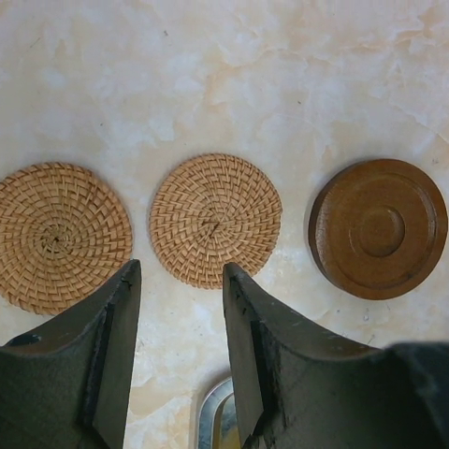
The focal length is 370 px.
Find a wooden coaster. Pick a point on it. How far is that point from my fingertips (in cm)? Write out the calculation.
Where the fingertips would meet: pixel (182, 272), depth ≈ 14.9 cm
Wooden coaster: pixel (377, 229), depth ≈ 28.2 cm
Forward = object depth − fingertip depth = 28.2 − 14.9 = 13.3 cm
Right of the fingertips ≈ 15.3 cm
Down from the fingertips ≈ -1.6 cm
Distance = √(forward² + right² + down²) = √(13.3² + 15.3² + (-1.6)²) = 20.3 cm
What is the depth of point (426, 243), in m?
0.28
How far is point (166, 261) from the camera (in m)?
0.27
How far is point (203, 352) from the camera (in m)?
0.28
